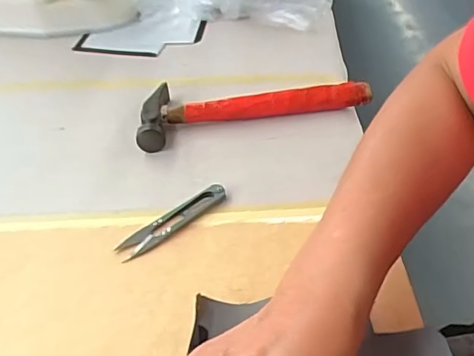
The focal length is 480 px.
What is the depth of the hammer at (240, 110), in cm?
54.2
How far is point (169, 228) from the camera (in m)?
0.41
